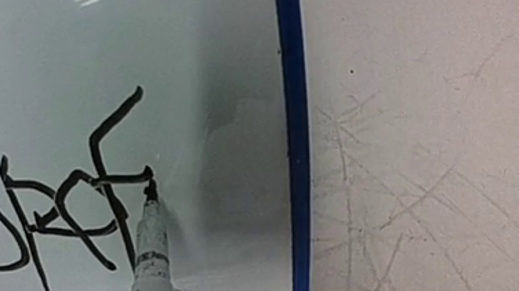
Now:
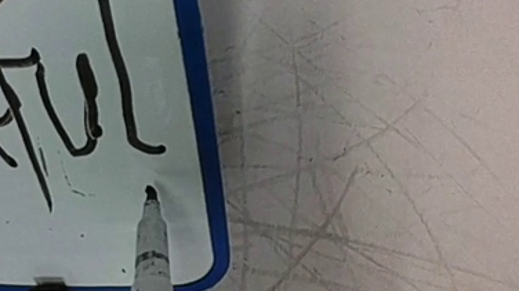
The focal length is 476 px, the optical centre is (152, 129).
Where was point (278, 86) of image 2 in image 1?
[325, 161]
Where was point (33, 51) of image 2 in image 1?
[147, 168]
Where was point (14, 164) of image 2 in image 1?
[113, 268]
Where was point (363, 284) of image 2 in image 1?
out of view
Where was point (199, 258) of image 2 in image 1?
out of view
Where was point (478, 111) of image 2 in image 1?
[504, 171]
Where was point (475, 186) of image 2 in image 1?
[505, 242]
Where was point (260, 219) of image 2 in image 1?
[318, 290]
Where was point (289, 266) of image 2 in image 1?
out of view
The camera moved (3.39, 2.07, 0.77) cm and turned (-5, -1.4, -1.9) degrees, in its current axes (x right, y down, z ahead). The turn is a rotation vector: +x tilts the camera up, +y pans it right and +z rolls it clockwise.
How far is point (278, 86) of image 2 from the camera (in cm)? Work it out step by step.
Same point in image 1: (325, 161)
Lens distortion: too large to triangulate
Estimated depth ≈ 22.9 cm
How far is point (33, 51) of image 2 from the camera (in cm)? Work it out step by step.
Same point in image 1: (147, 168)
Lens distortion: small
Without the rotation = (147, 168) rotated by (5, 1.4, 1.9) degrees = (158, 126)
Shift in x = 158 - 33 = 125 px
Pixels from centre = 158 - 152 = 6 px
Depth = (focal length · move right - pixels from centre · move ahead) / shift = (476 · 3.39 - 6 · 0.77) / 125 = (1613.64 - 4.62) / 125 = 1609.02 / 125 = 12.9 cm
